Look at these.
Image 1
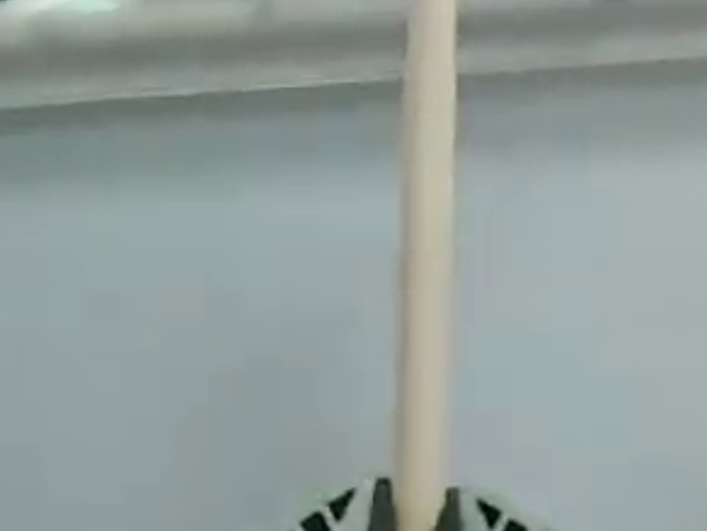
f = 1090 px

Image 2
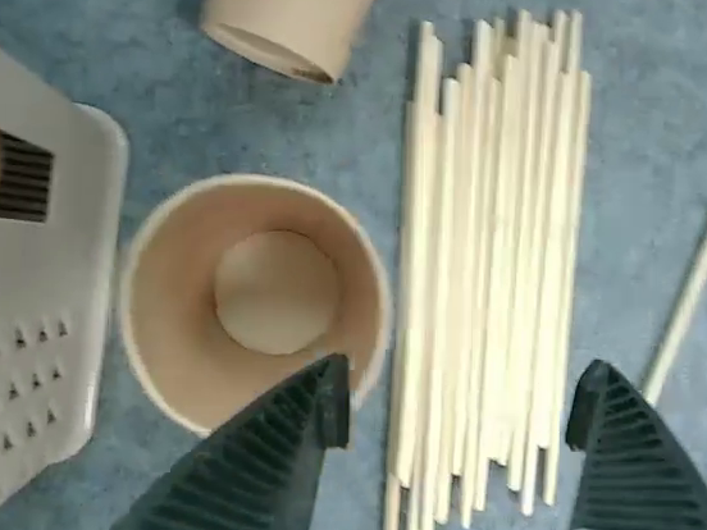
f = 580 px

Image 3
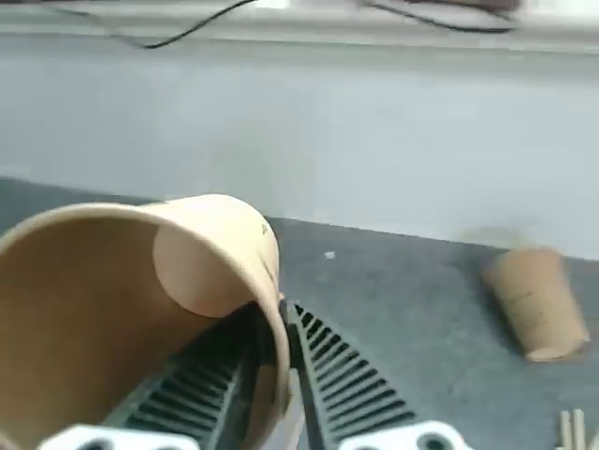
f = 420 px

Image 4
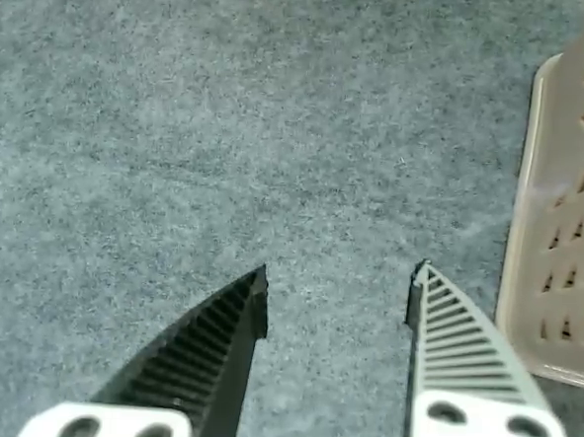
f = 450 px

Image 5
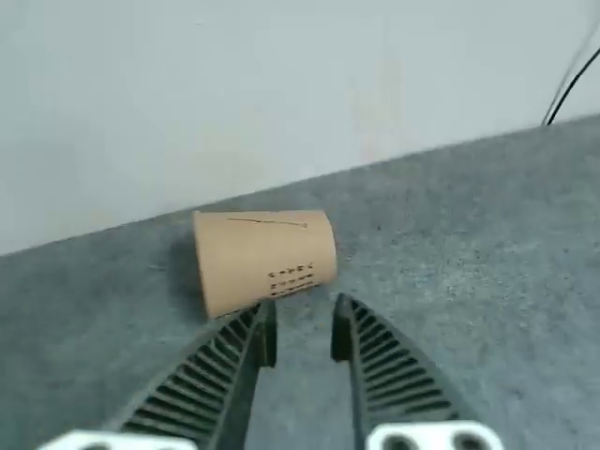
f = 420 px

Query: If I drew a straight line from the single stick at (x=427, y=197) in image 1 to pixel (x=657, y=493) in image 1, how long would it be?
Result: About 30.1 cm, straight-line.
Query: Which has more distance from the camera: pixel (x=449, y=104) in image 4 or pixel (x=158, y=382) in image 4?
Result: Pixel (x=449, y=104) in image 4 sits farther back.
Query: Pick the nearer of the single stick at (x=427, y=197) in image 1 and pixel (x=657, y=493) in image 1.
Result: The single stick at (x=427, y=197) in image 1.
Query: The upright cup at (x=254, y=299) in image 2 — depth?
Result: That's 25.0 cm.
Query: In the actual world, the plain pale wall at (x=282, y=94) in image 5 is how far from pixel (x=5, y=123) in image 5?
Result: My estimate is 20.9 cm.
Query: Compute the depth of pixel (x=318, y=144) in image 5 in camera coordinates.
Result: 40.4 cm.
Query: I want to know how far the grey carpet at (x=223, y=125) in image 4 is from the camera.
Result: The camera is 21.5 cm from the grey carpet at (x=223, y=125) in image 4.
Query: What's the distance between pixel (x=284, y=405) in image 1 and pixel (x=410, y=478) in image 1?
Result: It's about 30.6 cm.
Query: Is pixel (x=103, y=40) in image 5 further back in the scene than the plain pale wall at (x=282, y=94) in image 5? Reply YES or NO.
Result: NO.
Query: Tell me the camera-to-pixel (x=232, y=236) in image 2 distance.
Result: Depth: 23.9 cm.
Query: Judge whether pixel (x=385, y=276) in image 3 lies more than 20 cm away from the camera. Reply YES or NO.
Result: YES.
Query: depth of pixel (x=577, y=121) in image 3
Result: It's about 36.3 cm away.
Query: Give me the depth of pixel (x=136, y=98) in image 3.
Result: Its depth is about 45.7 cm.
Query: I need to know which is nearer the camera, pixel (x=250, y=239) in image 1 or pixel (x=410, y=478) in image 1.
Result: Pixel (x=410, y=478) in image 1 is closest.
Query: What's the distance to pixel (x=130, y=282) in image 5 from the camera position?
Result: 35.3 cm, roughly.
